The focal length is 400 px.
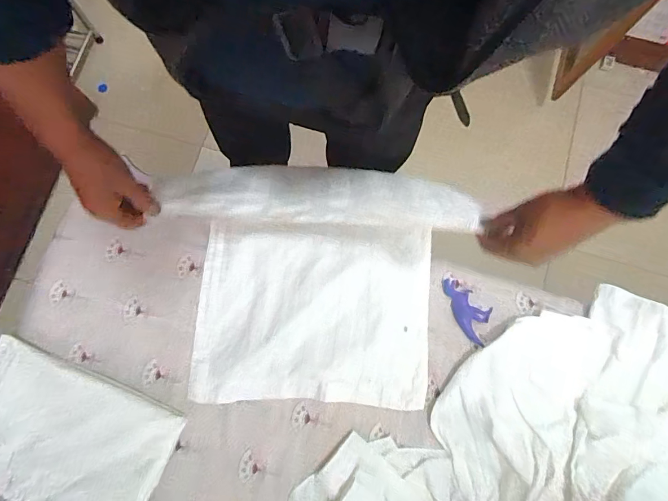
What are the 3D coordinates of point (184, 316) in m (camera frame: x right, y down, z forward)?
(-0.294, 0.131, 0.771)

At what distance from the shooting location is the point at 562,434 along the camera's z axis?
0.713m

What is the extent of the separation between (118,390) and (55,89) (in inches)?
22.52

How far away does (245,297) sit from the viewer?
2.590 feet

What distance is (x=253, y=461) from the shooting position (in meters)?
0.738

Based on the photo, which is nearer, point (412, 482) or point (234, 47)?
point (234, 47)

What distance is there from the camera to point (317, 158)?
95.2 cm

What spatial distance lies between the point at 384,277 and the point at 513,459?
1.238ft

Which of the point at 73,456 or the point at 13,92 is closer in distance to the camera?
the point at 13,92

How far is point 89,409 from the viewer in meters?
0.727

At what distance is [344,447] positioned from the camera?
0.739 metres

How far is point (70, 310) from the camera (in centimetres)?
76.4

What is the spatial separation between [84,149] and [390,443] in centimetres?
68.2

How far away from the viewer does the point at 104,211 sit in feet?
1.538

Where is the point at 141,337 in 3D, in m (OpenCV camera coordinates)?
(-0.379, 0.171, 0.768)

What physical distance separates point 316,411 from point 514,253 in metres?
0.491

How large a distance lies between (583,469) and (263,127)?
0.872m

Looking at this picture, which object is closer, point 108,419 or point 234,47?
point 234,47

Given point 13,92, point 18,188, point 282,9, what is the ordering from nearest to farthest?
1. point 282,9
2. point 13,92
3. point 18,188

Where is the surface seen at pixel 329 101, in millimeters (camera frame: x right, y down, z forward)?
(-4, -136, 363)

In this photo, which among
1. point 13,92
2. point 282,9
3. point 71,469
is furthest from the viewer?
point 71,469

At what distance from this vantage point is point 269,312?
781 mm

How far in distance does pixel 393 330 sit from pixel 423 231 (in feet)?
0.722
